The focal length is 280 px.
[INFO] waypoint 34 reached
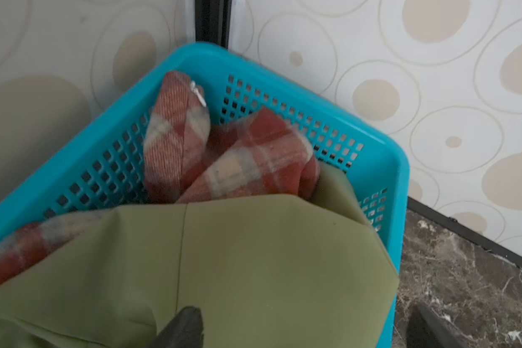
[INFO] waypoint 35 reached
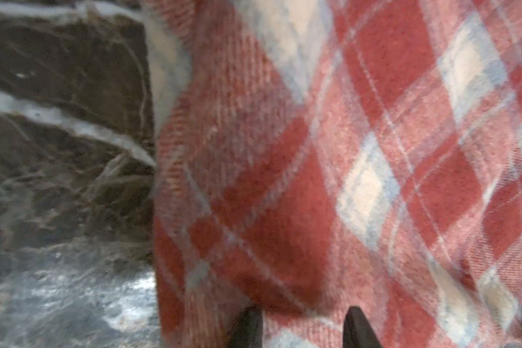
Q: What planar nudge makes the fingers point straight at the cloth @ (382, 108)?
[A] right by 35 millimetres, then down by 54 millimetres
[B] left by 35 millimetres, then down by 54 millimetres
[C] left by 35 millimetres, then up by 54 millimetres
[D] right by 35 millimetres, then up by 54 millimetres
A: [D] right by 35 millimetres, then up by 54 millimetres
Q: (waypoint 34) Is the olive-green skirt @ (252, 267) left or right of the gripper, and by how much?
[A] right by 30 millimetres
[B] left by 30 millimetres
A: [B] left by 30 millimetres
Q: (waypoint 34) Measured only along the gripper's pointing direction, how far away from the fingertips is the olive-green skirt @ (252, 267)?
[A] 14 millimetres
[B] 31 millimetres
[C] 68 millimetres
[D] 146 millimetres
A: [C] 68 millimetres
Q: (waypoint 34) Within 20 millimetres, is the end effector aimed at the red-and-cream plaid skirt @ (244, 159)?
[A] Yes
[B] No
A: [B] No
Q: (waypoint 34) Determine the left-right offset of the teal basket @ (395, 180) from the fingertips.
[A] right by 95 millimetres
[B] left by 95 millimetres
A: [A] right by 95 millimetres
